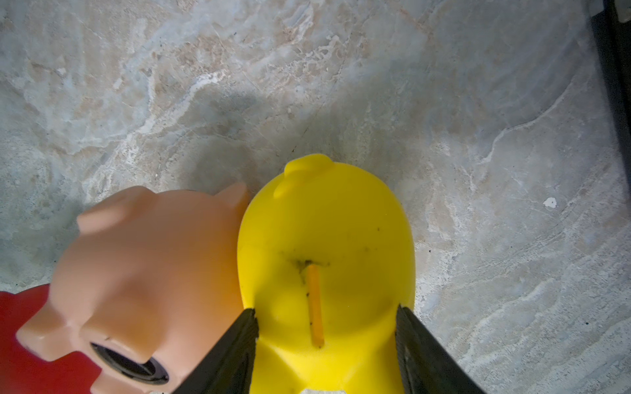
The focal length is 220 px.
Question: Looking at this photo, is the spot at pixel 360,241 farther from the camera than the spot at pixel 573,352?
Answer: No.

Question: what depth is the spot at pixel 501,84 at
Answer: 155 millimeters.

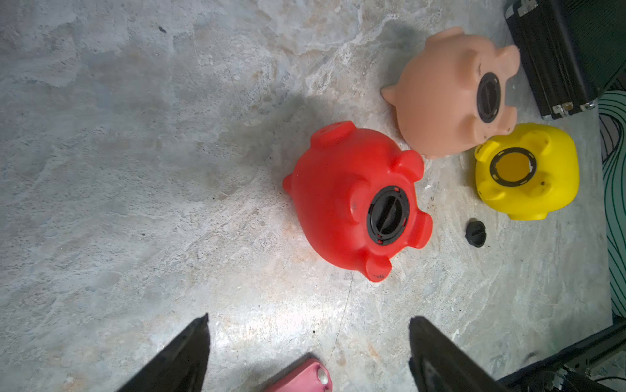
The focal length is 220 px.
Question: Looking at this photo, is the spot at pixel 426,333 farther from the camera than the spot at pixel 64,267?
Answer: No.

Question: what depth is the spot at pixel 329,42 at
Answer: 259 millimeters.

